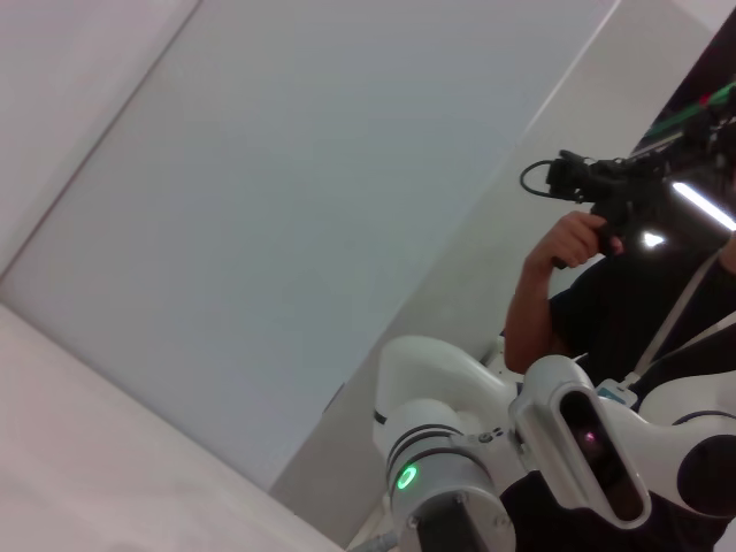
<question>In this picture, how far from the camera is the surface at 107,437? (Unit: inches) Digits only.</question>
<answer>27</answer>
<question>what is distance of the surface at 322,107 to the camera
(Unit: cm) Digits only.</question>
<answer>77</answer>
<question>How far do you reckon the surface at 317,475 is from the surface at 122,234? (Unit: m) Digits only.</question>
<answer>0.85</answer>
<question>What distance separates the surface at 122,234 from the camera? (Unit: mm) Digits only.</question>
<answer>776</answer>
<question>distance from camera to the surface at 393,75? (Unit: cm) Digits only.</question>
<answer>78</answer>
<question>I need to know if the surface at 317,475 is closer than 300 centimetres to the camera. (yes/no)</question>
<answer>Yes.</answer>
